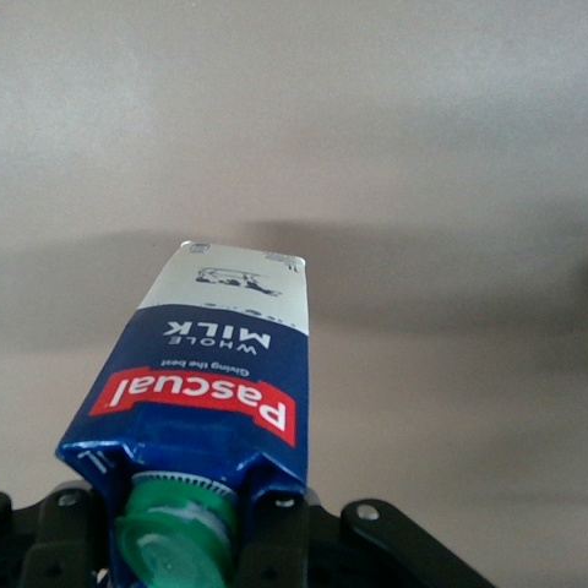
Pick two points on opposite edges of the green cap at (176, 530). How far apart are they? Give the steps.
Actual size: about 2.8 cm
Edge pixels: (115, 530), (235, 530)
Apparent size = 235 - 115 = 120 px
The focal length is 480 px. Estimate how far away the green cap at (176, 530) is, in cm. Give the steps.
Depth = focal length * actual size / apparent size = 480 * 2.8 / 120 = 11.2 cm
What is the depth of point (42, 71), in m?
0.344
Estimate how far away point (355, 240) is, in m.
0.374
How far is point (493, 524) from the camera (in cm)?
46.5
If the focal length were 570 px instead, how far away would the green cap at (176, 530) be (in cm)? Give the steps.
Depth = focal length * actual size / apparent size = 570 * 2.8 / 120 = 13.3 cm
